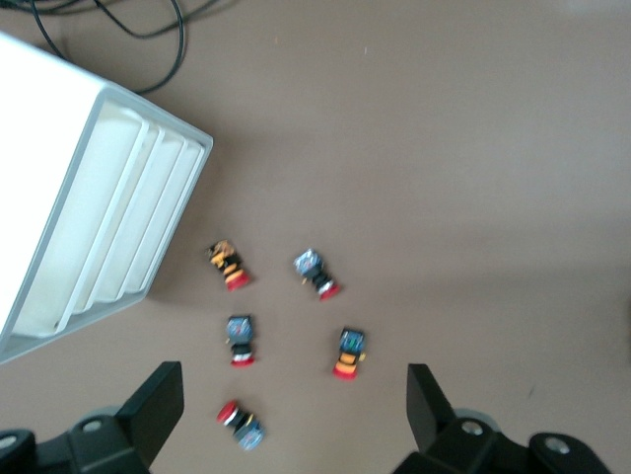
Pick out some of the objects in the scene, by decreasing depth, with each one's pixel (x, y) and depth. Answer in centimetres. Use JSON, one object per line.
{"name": "small toy figure", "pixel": [247, 432], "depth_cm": 62.2}
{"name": "small toy figure", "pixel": [240, 330], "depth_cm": 60.5}
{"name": "small toy figure", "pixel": [309, 265], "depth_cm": 59.4}
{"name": "small toy figure", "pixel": [351, 341], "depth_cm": 59.4}
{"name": "small toy figure", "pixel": [222, 254], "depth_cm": 59.3}
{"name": "white plastic box", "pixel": [97, 180], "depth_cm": 37.8}

